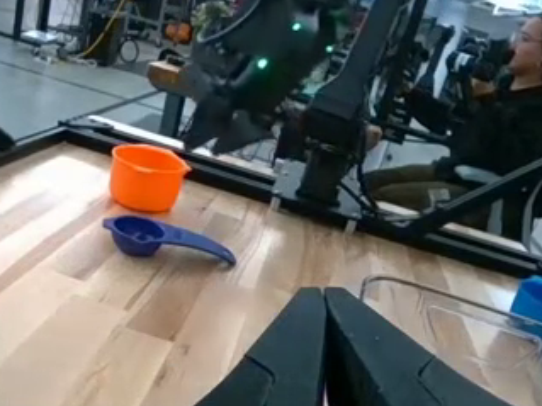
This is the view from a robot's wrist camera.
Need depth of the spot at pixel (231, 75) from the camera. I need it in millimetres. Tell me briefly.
About 537 millimeters.
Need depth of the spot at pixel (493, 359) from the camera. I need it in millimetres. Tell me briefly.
About 521 millimeters.
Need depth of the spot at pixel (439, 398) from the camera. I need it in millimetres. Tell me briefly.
About 62 millimeters.
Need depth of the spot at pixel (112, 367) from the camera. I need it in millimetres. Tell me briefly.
About 368 millimeters.
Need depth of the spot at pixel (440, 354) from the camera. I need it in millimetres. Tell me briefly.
About 504 millimeters.
